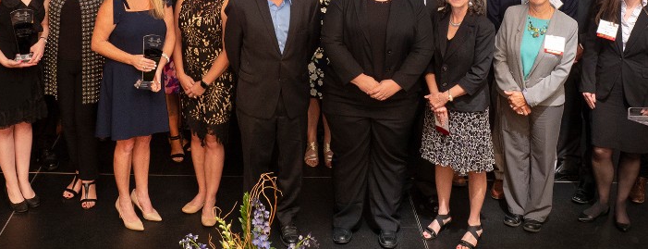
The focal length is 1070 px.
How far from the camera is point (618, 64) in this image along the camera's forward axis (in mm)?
5581

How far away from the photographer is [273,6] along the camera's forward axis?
513 cm

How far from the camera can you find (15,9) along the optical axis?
5.25m

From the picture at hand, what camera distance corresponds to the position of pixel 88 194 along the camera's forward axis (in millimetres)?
5789

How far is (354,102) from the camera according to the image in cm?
528

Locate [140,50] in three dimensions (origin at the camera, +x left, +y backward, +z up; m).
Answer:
(0.91, -5.27, 0.37)

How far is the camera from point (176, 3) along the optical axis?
217 inches

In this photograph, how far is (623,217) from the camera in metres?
5.72

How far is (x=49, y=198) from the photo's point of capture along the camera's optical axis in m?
5.93

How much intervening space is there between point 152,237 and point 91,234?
316 mm

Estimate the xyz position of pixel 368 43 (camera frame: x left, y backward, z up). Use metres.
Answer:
(-0.21, -5.16, 0.39)

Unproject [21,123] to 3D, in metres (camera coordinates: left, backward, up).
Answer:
(1.59, -5.56, 0.00)

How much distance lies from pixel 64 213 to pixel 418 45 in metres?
2.09

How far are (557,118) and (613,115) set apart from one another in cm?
33

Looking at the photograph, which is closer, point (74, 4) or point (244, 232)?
point (244, 232)

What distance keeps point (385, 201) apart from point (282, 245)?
0.57 metres

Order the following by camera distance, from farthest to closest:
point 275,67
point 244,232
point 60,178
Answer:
point 60,178 > point 275,67 > point 244,232

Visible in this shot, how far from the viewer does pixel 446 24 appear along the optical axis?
17.3ft

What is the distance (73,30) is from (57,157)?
1.44m

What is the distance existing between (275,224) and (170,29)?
3.77ft

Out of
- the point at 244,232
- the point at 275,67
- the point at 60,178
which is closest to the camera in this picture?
the point at 244,232

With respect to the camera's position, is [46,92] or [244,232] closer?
[244,232]

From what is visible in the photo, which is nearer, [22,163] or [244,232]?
[244,232]
